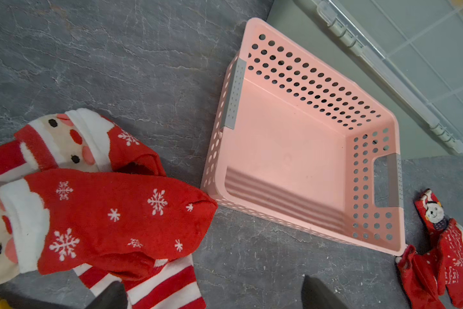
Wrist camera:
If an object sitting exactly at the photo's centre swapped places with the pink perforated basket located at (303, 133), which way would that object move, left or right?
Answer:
right
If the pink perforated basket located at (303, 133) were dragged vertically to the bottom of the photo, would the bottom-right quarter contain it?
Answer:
yes
